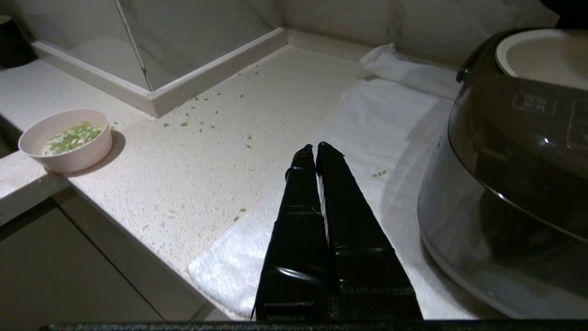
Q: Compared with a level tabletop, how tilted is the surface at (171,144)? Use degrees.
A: about 0 deg
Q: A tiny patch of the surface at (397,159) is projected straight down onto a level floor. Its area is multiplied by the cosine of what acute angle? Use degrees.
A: about 3 deg
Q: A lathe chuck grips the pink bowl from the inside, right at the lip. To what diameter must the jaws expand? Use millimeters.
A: about 114 millimetres
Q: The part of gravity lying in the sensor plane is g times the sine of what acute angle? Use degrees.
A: about 46 deg
